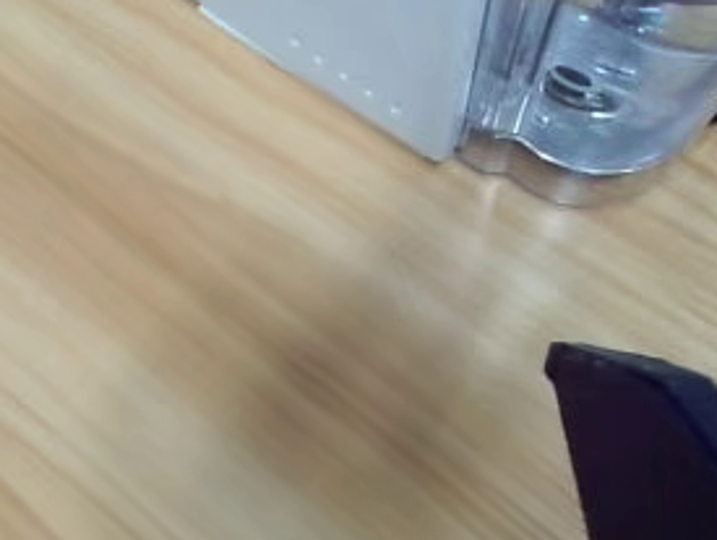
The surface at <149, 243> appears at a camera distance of 30.5 centimeters.
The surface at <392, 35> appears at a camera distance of 26.4 centimeters.
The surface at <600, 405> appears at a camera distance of 11.0 centimeters.
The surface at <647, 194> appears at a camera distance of 30.6 centimeters.
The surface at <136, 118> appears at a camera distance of 32.4 centimeters.
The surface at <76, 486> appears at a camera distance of 27.0 centimeters.
